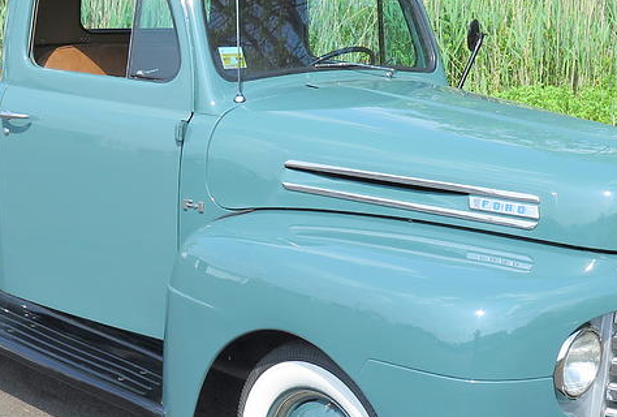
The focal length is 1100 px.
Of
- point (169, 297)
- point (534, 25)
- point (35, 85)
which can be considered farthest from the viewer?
point (534, 25)

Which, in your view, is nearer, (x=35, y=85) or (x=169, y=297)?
(x=169, y=297)

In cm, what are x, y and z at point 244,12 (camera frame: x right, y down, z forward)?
(-24, -72, 404)

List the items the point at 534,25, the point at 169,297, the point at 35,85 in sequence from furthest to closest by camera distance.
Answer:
the point at 534,25 → the point at 35,85 → the point at 169,297

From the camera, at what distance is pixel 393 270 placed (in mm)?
3046

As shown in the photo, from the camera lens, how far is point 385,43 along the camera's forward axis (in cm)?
457

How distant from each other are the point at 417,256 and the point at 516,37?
6680 millimetres

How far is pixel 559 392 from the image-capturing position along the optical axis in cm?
296

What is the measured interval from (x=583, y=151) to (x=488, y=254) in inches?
20.1

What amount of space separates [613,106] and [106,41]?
486 cm

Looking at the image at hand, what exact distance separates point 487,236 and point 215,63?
3.93 ft

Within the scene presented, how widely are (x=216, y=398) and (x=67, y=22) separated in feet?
5.55

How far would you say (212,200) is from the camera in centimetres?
374

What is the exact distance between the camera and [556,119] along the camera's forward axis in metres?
3.81

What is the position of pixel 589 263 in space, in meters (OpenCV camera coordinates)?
(0.78, 0.15, 3.07)

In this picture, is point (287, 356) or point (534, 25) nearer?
point (287, 356)

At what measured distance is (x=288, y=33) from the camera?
13.6 feet

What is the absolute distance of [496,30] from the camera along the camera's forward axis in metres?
9.55

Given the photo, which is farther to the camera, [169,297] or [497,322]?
[169,297]

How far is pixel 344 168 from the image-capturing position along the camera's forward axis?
137 inches

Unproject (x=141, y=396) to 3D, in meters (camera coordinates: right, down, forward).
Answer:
(-0.56, 0.63, 3.70)

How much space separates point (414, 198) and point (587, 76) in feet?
21.0

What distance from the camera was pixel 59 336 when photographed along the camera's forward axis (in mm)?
4270
